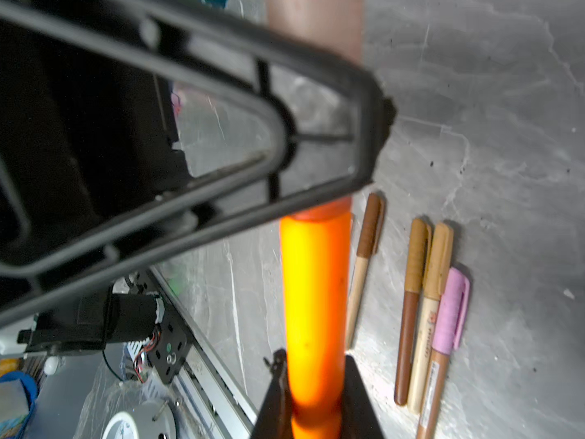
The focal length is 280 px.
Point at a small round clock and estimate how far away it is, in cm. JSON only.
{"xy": [138, 437], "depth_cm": 30.9}
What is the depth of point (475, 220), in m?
0.214
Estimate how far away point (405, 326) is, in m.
0.216
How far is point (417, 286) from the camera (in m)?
0.218
